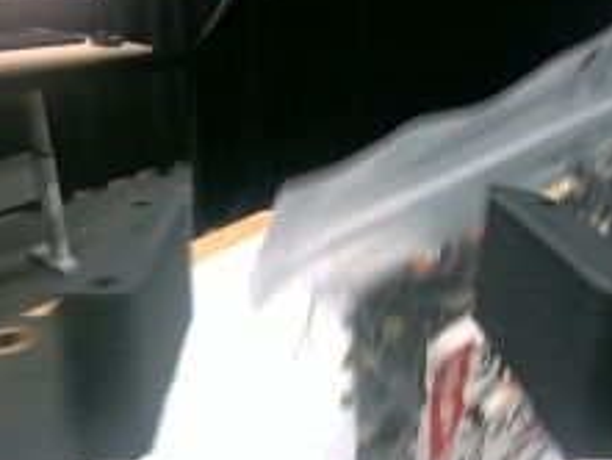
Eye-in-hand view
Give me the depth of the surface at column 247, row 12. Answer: about 1.48 metres
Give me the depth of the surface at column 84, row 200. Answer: about 2.51 metres
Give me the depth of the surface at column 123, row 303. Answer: about 0.08 metres
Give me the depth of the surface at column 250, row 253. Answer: about 0.65 metres
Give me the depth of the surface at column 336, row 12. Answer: about 1.40 metres
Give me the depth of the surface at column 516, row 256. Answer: about 0.10 metres
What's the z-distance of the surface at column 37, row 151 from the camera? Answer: about 1.80 metres
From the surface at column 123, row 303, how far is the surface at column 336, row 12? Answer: about 1.42 metres
